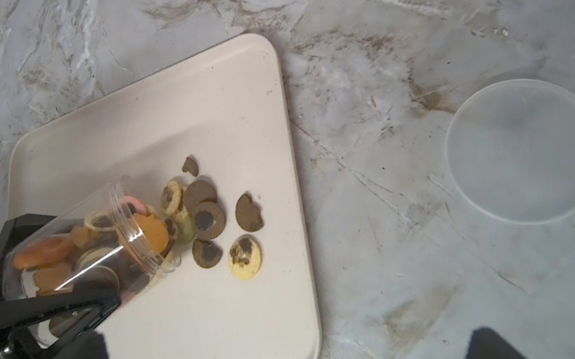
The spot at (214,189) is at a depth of 33.3 cm.
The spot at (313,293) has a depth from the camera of 27.8 cm.
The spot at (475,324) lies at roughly 24.0 cm from the camera.
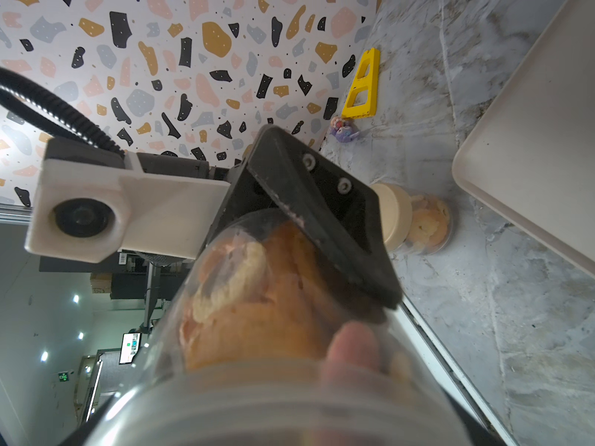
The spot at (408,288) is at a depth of 40.1 cm.
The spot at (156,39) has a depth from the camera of 49.7 cm.
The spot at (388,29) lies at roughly 49.9 cm from the camera.
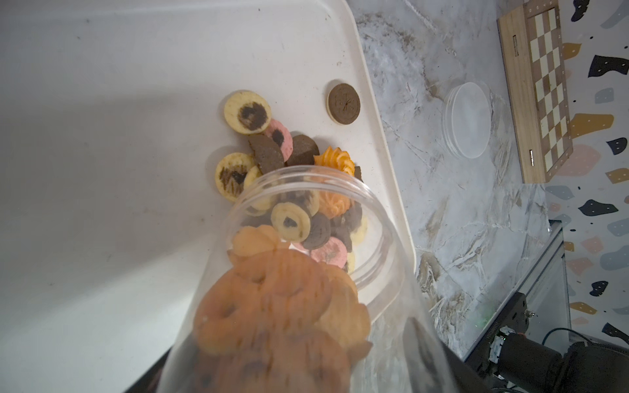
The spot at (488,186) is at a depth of 31.6 cm.
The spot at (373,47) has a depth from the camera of 20.7 cm.
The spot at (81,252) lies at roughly 11.6 cm from the camera.
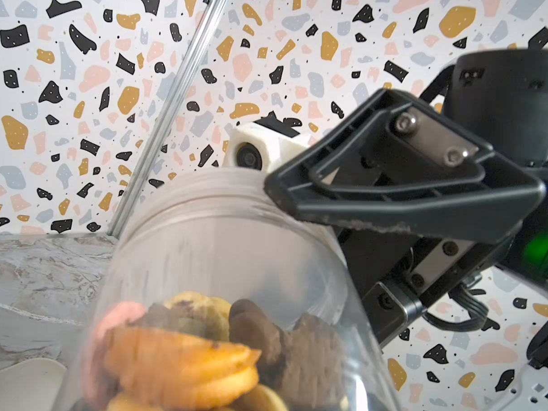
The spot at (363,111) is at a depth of 12.6 cm.
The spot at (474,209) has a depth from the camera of 10.3 cm.
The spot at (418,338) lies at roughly 66.2 cm from the camera.
